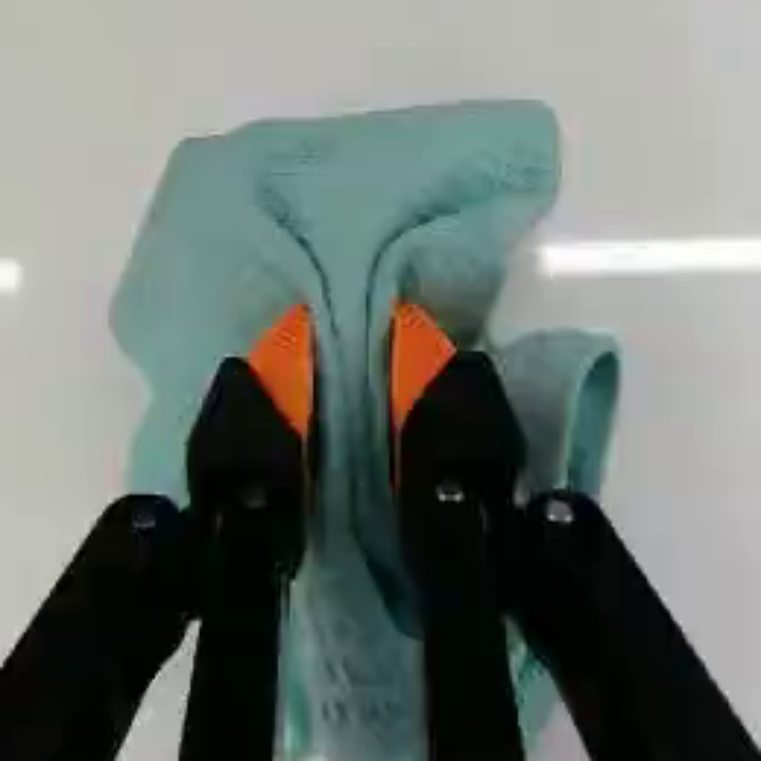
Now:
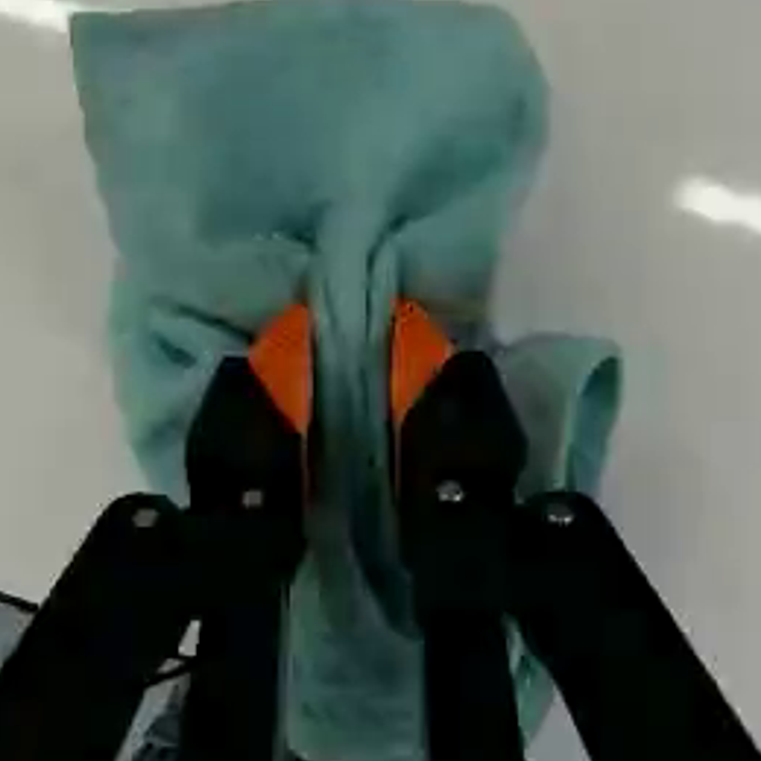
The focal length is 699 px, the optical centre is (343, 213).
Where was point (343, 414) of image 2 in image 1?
moved
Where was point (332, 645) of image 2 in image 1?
moved
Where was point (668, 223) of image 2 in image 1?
hidden
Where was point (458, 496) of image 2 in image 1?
on the gripper
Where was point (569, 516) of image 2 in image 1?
on the gripper
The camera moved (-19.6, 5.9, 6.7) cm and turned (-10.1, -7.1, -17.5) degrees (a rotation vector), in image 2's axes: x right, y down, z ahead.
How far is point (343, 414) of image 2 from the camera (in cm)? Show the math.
Same point in image 1: it moved, so can't triangulate
Estimated depth ≈ 14.1 cm
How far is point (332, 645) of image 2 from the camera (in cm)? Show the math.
Same point in image 1: it moved, so can't triangulate
Estimated depth ≈ 14.4 cm
